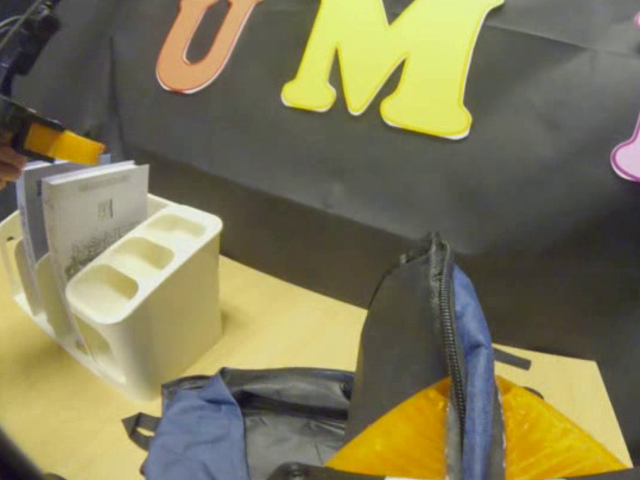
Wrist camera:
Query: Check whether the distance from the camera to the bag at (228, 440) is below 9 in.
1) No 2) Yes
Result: 1)
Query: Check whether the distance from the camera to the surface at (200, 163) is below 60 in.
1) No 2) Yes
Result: 2)
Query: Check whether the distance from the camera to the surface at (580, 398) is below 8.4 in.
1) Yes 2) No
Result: 2)
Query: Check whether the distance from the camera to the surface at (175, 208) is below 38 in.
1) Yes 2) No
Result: 1)
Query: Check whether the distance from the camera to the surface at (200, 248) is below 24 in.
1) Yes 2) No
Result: 1)
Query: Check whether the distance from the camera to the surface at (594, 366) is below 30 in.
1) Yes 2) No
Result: 1)
